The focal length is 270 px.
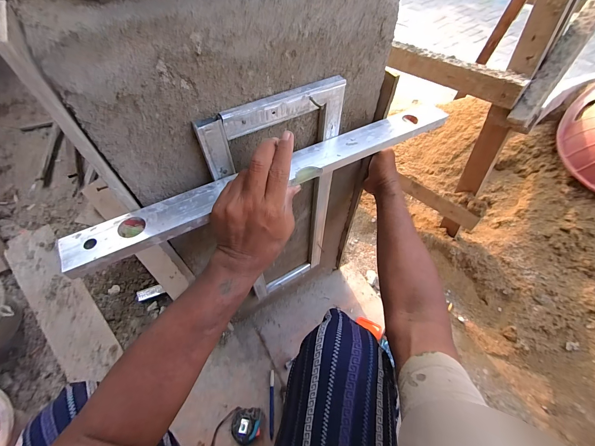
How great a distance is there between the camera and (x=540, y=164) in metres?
0.872

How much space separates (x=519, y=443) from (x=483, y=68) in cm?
94.5

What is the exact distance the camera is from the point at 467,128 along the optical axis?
1022mm

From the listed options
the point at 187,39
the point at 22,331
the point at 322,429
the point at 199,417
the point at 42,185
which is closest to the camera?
the point at 187,39

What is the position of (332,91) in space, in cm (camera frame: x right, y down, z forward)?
(4.5, -17.3, 35.2)

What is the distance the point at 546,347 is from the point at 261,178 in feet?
3.205

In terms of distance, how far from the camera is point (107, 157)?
27.8 cm

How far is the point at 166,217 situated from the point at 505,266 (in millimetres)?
968

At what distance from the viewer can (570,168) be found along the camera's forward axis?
802 mm

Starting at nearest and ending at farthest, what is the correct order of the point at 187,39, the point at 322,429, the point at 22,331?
the point at 187,39 → the point at 322,429 → the point at 22,331

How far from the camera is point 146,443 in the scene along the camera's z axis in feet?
0.961

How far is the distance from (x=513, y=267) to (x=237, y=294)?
2.950 feet

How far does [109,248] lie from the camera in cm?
29.6

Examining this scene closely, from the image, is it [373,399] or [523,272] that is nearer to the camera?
[373,399]

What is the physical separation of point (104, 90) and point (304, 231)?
0.451m

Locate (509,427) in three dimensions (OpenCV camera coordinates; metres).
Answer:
(0.576, 0.554, 0.729)

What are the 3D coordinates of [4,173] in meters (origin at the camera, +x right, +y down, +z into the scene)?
(-1.197, -0.202, 1.097)

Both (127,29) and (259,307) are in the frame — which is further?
(259,307)

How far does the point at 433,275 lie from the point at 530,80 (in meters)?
0.479

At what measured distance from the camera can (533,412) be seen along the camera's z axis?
0.740 meters

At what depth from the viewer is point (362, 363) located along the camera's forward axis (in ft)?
1.260

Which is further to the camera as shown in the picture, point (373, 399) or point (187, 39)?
point (373, 399)

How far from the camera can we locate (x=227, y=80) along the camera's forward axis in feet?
0.941
